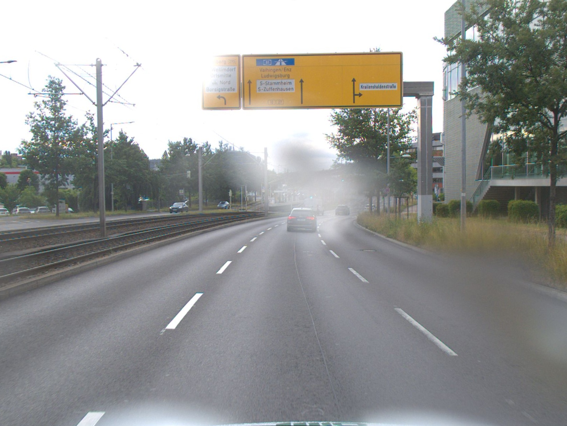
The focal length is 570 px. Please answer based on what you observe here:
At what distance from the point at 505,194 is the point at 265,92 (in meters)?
26.4

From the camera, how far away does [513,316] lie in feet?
27.9

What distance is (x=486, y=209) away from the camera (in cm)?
4249

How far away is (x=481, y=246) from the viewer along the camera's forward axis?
49.5 feet

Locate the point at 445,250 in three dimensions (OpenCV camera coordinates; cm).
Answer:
(526, 117, 1851)

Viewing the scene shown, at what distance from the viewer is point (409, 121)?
49.3 m

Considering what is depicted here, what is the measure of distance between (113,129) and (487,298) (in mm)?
64553

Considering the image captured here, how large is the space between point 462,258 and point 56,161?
1919 inches

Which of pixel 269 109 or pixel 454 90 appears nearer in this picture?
pixel 454 90

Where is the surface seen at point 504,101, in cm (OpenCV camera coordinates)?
(509, -244, 1308)

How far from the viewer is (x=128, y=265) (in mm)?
14466

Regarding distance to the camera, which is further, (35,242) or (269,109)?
(269,109)

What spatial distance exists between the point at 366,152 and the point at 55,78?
32070 mm

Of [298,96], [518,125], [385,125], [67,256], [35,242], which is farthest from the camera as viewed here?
[385,125]

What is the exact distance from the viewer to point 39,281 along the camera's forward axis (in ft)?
34.4

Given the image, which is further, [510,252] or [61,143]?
[61,143]

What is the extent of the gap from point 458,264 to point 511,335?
29.9ft

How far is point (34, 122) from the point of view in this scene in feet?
185

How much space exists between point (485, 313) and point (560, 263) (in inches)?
146

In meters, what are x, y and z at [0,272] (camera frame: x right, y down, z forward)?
(-6.72, 1.33, 13.69)

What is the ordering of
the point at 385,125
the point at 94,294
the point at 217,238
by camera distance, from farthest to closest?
the point at 385,125, the point at 217,238, the point at 94,294

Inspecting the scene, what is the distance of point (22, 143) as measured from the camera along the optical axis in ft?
189

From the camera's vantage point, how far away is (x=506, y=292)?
1089 centimetres
